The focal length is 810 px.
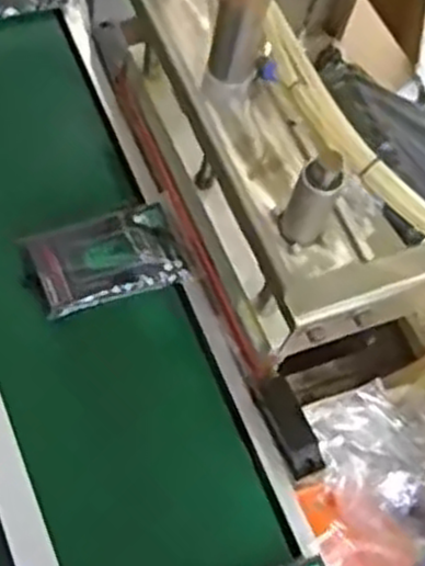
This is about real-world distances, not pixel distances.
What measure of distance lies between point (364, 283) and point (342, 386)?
27.3 centimetres

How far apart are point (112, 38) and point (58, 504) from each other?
0.488 m

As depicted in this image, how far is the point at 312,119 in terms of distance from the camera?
560mm

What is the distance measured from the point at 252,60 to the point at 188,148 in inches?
6.33

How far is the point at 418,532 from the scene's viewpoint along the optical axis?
76.7 centimetres

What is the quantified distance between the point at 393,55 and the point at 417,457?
3.167ft

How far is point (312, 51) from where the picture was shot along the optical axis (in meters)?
0.918

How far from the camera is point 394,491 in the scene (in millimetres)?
760

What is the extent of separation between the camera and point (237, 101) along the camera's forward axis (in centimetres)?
61.6

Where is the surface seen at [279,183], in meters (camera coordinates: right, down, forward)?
(0.045, -0.068, 0.586)

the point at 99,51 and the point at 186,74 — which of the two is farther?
the point at 99,51

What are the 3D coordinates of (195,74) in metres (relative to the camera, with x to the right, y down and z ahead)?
(-0.015, -0.155, 0.623)

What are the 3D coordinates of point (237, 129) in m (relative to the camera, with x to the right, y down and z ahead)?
(0.016, -0.111, 0.610)

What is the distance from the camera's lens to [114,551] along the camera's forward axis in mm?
613

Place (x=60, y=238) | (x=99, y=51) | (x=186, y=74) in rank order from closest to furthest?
(x=186, y=74) → (x=60, y=238) → (x=99, y=51)

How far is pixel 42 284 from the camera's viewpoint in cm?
71.5

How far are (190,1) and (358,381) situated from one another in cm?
38.9

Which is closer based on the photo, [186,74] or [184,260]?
[186,74]

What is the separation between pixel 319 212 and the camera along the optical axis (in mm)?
553

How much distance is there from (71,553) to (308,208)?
311mm

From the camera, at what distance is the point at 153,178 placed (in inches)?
31.73

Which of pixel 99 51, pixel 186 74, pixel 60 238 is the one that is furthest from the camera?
pixel 99 51
